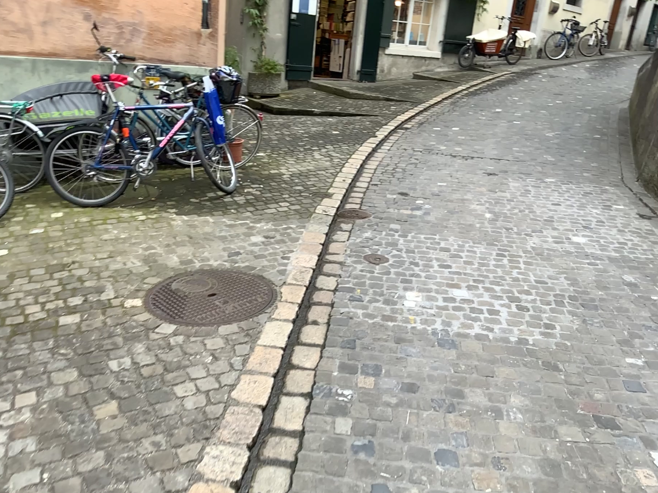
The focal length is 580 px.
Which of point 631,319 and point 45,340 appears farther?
point 631,319

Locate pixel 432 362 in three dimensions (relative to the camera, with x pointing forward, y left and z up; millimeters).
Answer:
(2805, -505, -562)

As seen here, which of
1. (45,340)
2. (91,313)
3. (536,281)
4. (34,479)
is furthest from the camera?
(536,281)

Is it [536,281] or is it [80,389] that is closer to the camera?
[80,389]

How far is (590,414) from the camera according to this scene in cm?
249

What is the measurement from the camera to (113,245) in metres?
3.91

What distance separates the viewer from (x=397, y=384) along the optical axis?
103 inches

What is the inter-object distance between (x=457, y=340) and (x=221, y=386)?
126 centimetres

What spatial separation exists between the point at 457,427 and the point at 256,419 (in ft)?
2.67

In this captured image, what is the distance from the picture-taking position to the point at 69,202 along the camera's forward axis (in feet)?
15.4

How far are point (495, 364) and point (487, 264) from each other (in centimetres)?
129

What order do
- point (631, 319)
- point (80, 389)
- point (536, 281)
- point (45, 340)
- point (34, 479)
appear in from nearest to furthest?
point (34, 479), point (80, 389), point (45, 340), point (631, 319), point (536, 281)

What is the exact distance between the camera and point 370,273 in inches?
148

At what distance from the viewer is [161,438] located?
7.01 feet

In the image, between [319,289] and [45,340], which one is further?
[319,289]

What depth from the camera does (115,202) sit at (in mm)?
4757

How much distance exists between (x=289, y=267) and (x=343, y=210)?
1343 millimetres

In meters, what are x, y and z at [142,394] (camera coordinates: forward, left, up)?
(2.39, 0.77, -0.62)

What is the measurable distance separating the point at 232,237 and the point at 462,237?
1.76 meters

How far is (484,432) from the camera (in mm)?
2333

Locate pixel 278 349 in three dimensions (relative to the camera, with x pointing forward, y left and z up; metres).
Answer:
(2.76, 0.24, -0.49)

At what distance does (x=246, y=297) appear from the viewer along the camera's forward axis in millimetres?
3249

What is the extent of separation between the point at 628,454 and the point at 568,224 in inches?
116
